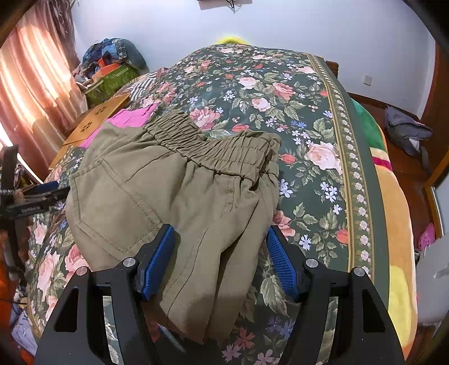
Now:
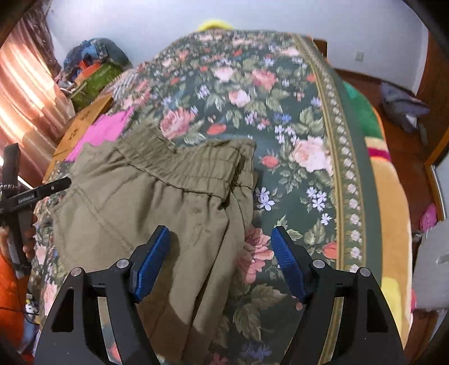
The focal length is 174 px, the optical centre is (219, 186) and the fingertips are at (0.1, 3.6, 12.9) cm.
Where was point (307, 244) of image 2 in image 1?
[322, 228]
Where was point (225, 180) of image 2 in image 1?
[256, 166]
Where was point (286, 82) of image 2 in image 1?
[302, 95]
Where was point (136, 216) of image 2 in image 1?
[167, 191]
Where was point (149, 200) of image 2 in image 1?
[180, 177]
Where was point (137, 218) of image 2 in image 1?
[168, 192]
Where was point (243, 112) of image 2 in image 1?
[264, 116]
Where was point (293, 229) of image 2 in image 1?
[310, 214]
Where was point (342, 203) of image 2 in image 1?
[351, 197]
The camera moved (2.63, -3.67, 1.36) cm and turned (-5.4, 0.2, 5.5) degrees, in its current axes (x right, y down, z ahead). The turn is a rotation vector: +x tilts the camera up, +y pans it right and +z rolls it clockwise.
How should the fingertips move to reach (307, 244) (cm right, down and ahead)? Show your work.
Same point in image 1: (322, 228)
Lens distortion: large, but it mostly cancels out here
With the camera's turn undone = (322, 228) rotated by (5.4, -0.2, -5.5) degrees = (322, 201)
Disparity in y = 201 - 244 = -43 px
Pixels from centre = 201 - 186 = 15 px
Depth = (focal length · move down - pixels from centre · move ahead) / disparity = (174 · (-3.67) - 15 · 1.36) / (-43) = (-638.58 - 20.4) / (-43) = -658.98 / (-43) = 15.3 cm
Right of the camera ≈ 9.0 cm
Down from the camera ≈ 6.0 cm
From the fingertips = (right, down, depth) - fingertips = (9.0, 6.0, 15.3) - (0.1, 3.6, 12.9) = (8.9, 2.4, 2.4) cm
Between the fingers? no
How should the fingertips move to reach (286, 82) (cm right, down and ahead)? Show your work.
Same point in image 1: (302, 95)
Lens distortion: too large to triangulate
Depth by eye ≈ 24.2 cm
Right of the camera ≈ 11.5 cm
Down from the camera ≈ -17.7 cm
From the fingertips = (right, down, depth) - fingertips = (11.5, -17.7, 24.2) - (0.1, 3.6, 12.9) = (11.4, -21.3, 11.3) cm
Between the fingers? no
